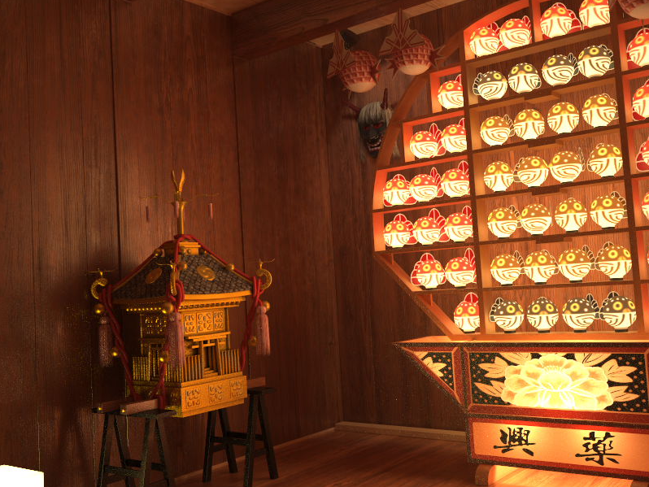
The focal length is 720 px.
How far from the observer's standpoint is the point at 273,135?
4.41m

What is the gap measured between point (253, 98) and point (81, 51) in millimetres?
1117

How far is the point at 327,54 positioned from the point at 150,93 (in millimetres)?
1497

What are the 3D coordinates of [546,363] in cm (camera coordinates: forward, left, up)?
(304, -95, -51)

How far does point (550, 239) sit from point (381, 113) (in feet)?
5.40

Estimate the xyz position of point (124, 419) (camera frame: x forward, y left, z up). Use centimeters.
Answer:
(347, 94, -83)

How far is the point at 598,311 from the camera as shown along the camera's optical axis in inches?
122

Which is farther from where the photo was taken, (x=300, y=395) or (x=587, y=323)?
(x=300, y=395)

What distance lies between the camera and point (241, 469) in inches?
149

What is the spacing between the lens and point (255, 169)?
427 centimetres

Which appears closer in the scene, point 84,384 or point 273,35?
point 84,384

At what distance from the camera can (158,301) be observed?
3.13 metres

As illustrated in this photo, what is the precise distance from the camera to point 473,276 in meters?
3.52

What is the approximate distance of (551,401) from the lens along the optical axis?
302cm

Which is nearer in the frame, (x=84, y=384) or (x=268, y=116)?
(x=84, y=384)

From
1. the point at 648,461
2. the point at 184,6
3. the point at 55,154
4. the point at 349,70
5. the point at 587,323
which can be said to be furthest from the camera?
the point at 184,6

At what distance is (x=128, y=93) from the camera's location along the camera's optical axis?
143 inches

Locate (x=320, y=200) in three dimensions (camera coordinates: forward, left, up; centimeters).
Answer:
(470, 3, 28)

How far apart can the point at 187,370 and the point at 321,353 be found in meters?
1.53

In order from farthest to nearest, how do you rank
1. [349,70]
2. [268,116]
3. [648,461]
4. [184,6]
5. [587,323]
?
[268,116], [184,6], [349,70], [587,323], [648,461]

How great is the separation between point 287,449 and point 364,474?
2.59 feet

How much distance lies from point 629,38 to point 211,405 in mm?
2707

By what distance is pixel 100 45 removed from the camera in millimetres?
3530
